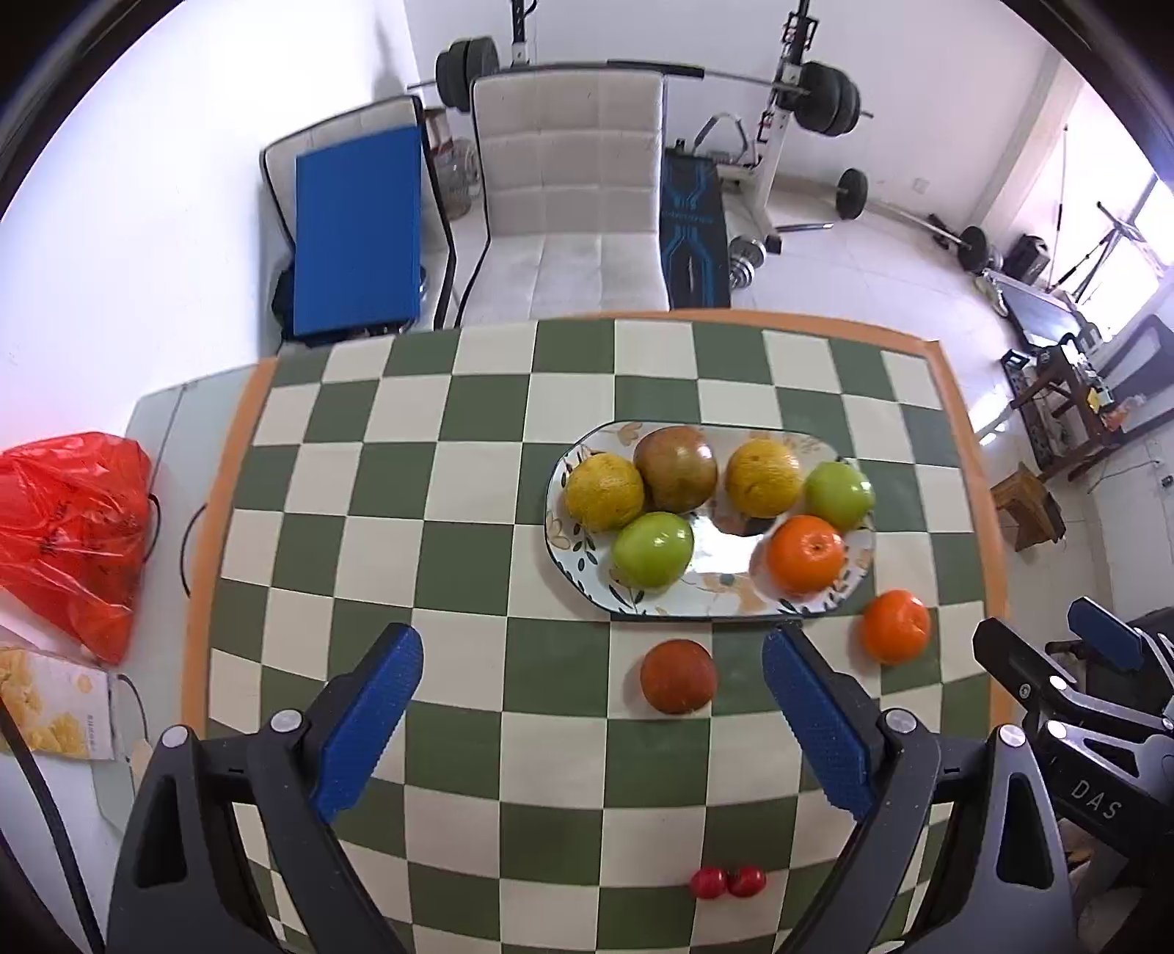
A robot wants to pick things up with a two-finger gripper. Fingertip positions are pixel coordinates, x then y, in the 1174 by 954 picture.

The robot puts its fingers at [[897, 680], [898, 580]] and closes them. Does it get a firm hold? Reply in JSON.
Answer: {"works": true}

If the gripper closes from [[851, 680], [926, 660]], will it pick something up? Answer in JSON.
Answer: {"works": false, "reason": "slips"}

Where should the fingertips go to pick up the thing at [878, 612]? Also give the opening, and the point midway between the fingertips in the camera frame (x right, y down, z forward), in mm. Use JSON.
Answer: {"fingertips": [[883, 581], [892, 676]], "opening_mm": 84, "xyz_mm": [255, 111, 312]}

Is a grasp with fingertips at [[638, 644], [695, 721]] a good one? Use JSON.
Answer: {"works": true}

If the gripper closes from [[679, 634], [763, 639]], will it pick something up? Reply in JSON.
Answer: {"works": false, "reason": "finger_hits_object"}

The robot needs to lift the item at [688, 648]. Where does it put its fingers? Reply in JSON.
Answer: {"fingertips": [[664, 726], [684, 626]]}

